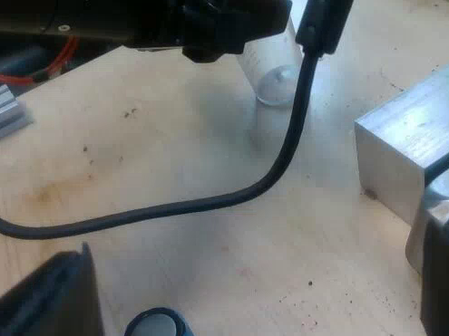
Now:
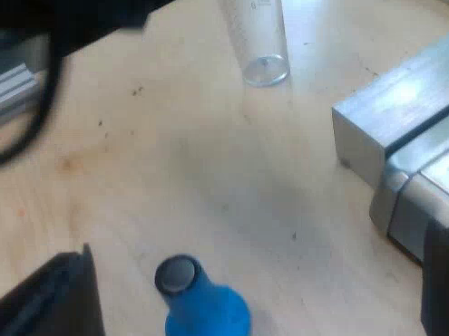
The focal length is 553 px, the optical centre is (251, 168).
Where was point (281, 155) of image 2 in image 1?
[293, 183]
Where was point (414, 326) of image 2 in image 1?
out of view
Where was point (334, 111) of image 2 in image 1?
[358, 127]
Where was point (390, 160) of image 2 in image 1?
[432, 185]
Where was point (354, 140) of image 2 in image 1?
[382, 163]
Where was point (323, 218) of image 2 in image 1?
[345, 260]
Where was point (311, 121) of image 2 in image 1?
[328, 144]
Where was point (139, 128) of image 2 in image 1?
[128, 154]
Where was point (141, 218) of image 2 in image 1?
[123, 260]
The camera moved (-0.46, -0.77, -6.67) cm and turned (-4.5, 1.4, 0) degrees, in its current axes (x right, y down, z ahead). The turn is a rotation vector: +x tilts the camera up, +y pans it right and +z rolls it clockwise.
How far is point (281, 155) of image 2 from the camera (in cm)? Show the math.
In image 1: (293, 183)
Lens distortion: small
Without the rotation = (293, 183) rotated by (4.5, -1.4, 0) degrees = (279, 140)
Disparity in y = 140 - 155 = -15 px
Pixels from centre = 140 - 168 = -28 px
Depth = (focal length * move down - pixels from centre * move ahead) / disparity = (553 * (-0.77) - (-28) * (-6.67)) / (-15) = (-425.81 - 186.76) / (-15) = -612.57 / (-15) = 40.8 cm
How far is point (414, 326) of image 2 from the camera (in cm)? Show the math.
In image 1: out of view, so can't triangulate
Estimated depth: about 31.0 cm
